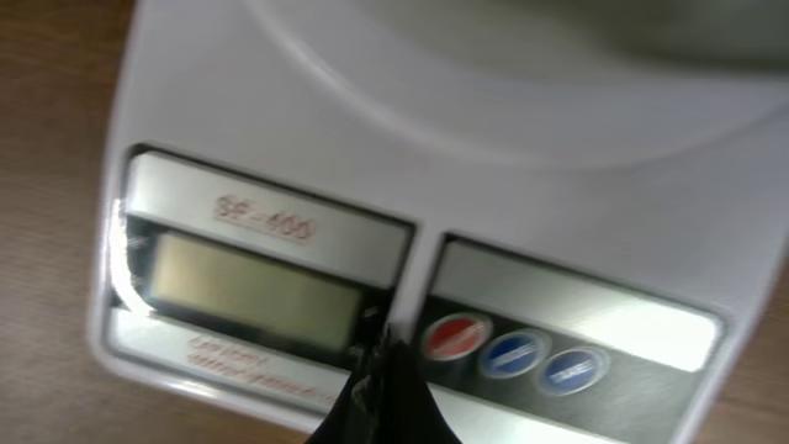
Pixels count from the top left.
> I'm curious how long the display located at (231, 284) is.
51 mm
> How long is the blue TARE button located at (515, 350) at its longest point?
17 mm
